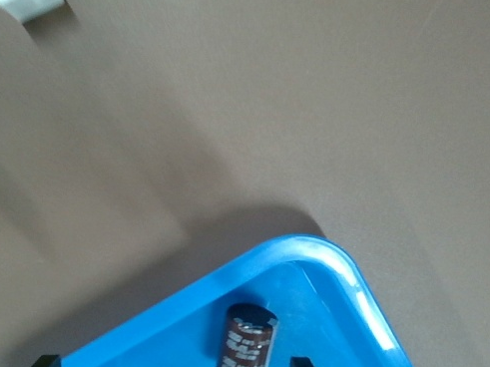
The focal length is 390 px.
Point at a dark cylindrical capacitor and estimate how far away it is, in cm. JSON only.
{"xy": [247, 351], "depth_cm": 21.1}
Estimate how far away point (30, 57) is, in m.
0.195
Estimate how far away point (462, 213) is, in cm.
21.9
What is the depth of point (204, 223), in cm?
22.1
